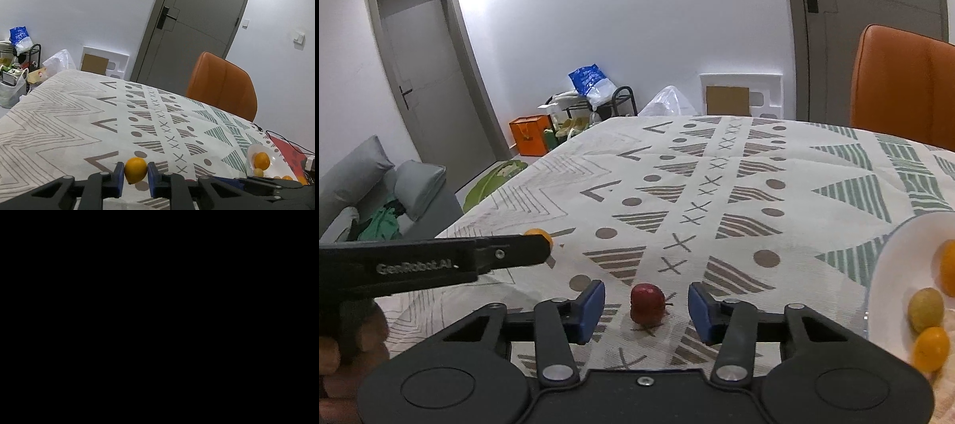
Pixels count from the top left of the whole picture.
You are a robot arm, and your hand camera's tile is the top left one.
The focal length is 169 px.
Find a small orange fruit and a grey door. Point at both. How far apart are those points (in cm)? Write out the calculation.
Small orange fruit: pixel (135, 169), depth ≈ 13.8 cm
Grey door: pixel (195, 31), depth ≈ 138.1 cm
Gap across the image ≈ 111.3 cm
Depth gap = 138.1 - 13.8 = 124.3 cm
Straight-line distance = √(gap across the image² + depth gap²) = √(111.3² + 124.3²) = 166.8 cm
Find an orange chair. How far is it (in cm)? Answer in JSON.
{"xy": [222, 83], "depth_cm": 74.3}
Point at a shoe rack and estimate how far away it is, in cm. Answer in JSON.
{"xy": [14, 59], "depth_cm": 125.9}
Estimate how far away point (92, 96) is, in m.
0.337
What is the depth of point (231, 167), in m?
0.278
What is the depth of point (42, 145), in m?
0.195
